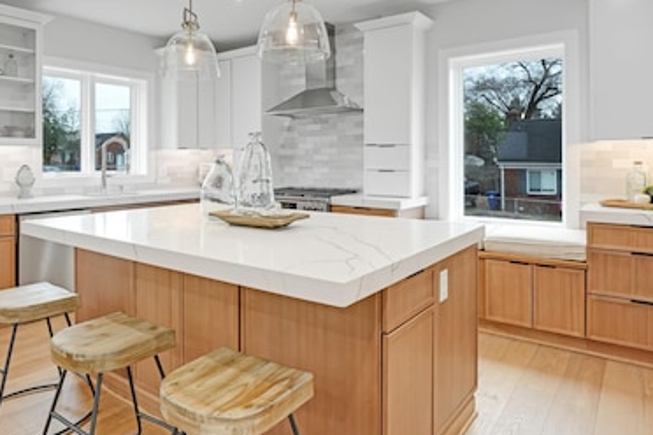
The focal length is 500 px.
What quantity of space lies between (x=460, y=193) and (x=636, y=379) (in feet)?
6.16

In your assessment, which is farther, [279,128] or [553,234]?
[279,128]

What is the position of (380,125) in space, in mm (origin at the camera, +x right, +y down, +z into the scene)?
(449, -820, 4440)

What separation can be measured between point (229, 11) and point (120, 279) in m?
2.92

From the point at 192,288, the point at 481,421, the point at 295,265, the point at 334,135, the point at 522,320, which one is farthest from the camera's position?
the point at 334,135

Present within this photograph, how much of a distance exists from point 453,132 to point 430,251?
2.90m

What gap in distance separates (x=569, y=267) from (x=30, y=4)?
14.9 ft

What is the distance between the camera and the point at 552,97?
4072 mm

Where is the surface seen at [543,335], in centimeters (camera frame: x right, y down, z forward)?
(138, 75, 360)

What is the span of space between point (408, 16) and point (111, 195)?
9.71ft

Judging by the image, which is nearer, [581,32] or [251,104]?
[581,32]

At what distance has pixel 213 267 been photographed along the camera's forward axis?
1.55 metres

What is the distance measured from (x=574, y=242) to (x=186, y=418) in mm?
2878

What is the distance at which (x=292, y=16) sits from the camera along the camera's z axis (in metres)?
2.17

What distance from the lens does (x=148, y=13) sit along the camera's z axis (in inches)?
167

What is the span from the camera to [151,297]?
2.24 meters

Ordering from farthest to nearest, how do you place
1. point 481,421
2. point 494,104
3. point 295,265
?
point 494,104 → point 481,421 → point 295,265

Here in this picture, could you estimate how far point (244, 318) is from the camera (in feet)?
6.35

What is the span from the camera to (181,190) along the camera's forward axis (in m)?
5.10

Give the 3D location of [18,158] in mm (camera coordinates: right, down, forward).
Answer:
(-2689, -503, 4039)

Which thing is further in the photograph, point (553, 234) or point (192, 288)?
point (553, 234)

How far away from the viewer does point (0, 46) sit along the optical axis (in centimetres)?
354

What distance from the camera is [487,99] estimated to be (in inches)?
172
